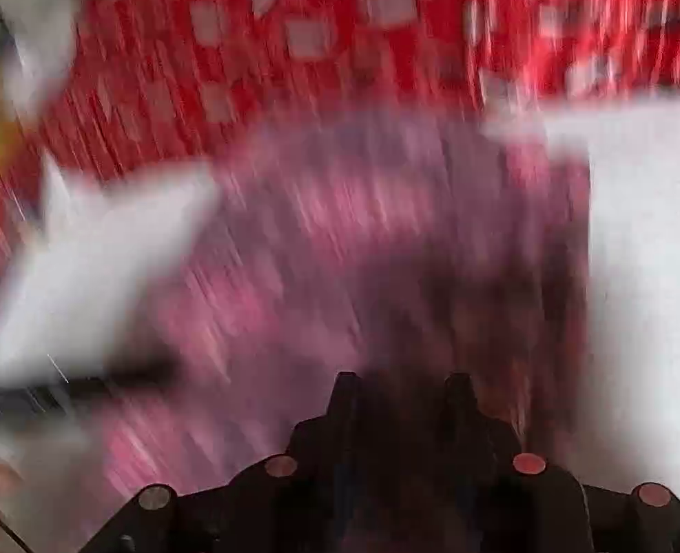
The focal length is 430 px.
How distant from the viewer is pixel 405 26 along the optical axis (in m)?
0.310

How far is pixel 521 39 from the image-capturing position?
11.05 inches

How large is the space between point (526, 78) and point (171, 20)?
361mm

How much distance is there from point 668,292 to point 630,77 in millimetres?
236

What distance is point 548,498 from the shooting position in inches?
2.36

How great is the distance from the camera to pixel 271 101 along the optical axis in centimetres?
42.1

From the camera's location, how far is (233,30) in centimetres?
36.2

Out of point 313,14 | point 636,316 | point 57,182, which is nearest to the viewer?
point 636,316

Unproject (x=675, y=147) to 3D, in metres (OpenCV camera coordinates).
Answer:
(0.183, -0.072, 0.174)

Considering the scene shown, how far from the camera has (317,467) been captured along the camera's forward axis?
7.9 cm

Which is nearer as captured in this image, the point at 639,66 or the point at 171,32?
the point at 639,66

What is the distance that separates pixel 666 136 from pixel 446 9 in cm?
19.8

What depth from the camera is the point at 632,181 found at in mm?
175

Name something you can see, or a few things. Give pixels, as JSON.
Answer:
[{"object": "garment", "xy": [321, 272]}]

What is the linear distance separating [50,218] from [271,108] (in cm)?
50.4

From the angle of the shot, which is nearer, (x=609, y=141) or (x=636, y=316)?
(x=636, y=316)

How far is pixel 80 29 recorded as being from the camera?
410 mm

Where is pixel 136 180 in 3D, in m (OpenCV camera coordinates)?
(-0.298, -0.135, 0.555)
